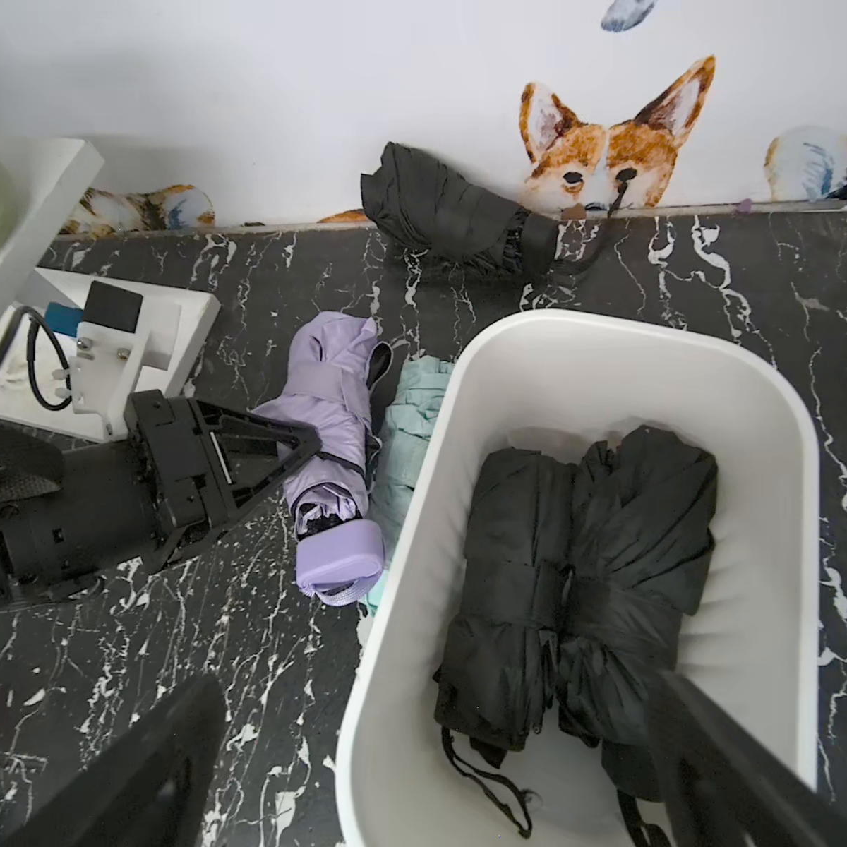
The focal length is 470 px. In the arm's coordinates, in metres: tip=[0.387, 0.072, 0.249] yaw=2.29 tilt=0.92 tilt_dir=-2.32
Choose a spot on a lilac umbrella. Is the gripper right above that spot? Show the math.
Lilac umbrella: at (326, 395)
Spot straight below the gripper: (481, 686)
Gap right in the image ≈ -0.099 m
Gap up in the image ≈ 0.165 m
Image right, in the arm's axes = (cos(yaw), sin(yaw)) = (cos(2.29), sin(2.29)) = (-0.659, 0.752)
Image up, in the arm's axes = (-sin(yaw), cos(yaw)) = (-0.752, -0.659)
Move = gap right × image right + gap up × image up = -0.099 × (-0.659, 0.752) + 0.165 × (-0.752, -0.659) = (-0.059, -0.183) m
Target = tip + move = (0.387, 0.072) + (-0.059, -0.183) = (0.328, -0.111) m
Distance to move = √((-0.059)² + (-0.183)²) = 0.192 m
Lined up (within 0.02 m)? 0.192 ≥ 0.02, so no
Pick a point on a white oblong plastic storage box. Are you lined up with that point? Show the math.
White oblong plastic storage box: at (562, 377)
Spot straight below the gripper: (481, 686)
Gap right in the image ≈ 0.054 m
Gap up in the image ≈ 0.152 m
Image right, in the arm's axes = (cos(yaw), sin(yaw)) = (cos(2.29), sin(2.29)) = (-0.659, 0.752)
Image up, in the arm's axes = (-sin(yaw), cos(yaw)) = (-0.752, -0.659)
Move = gap right × image right + gap up × image up = 0.054 × (-0.659, 0.752) + 0.152 × (-0.752, -0.659) = (-0.150, -0.060) m
Target = tip + move = (0.387, 0.072) + (-0.150, -0.060) = (0.237, 0.012) m
Distance to move = √((-0.150)² + (-0.060)²) = 0.162 m
Lined up (within 0.02 m)? 0.162 ≥ 0.02, so no
